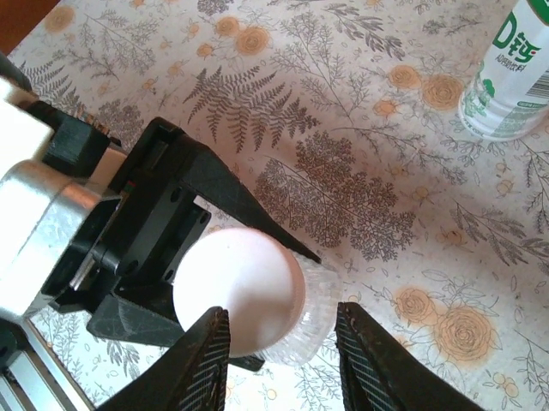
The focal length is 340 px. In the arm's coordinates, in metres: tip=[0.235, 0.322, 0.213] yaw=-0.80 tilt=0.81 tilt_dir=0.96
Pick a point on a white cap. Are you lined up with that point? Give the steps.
White cap: pixel (235, 288)
Spot straight below the gripper: (285, 320)
Offset right in the image ≈ -0.015 m
Offset up in the image ≈ 0.009 m
Image right, in the arm's axes = (cos(yaw), sin(yaw)) = (cos(-0.80), sin(-0.80)) = (0.697, -0.717)
Image up, in the arm's axes = (-sin(yaw), cos(yaw)) = (0.717, 0.697)
Move = offset right * image right + offset up * image up = -0.015 * (0.697, -0.717) + 0.009 * (0.717, 0.697) = (-0.004, 0.017) m
Target = tip + move = (0.235, 0.322) + (-0.004, 0.017) = (0.231, 0.339) m
Length of the move = sqrt((-0.004)^2 + 0.017^2) = 0.017 m
Lined up (within 0.02 m)? 0.017 < 0.02, so yes
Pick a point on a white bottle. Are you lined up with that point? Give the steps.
White bottle: pixel (515, 73)
Spot straight below the gripper: (285, 320)
Offset right in the image ≈ 0.138 m
Offset up in the image ≈ 0.152 m
Image right, in the arm's axes = (cos(yaw), sin(yaw)) = (cos(-0.80), sin(-0.80)) = (0.697, -0.717)
Image up, in the arm's axes = (-sin(yaw), cos(yaw)) = (0.717, 0.697)
Move = offset right * image right + offset up * image up = 0.138 * (0.697, -0.717) + 0.152 * (0.717, 0.697) = (0.205, 0.007) m
Target = tip + move = (0.235, 0.322) + (0.205, 0.007) = (0.440, 0.329) m
Length of the move = sqrt(0.205^2 + 0.007^2) = 0.205 m
Lined up (within 0.02 m)? 0.205 >= 0.02, so no
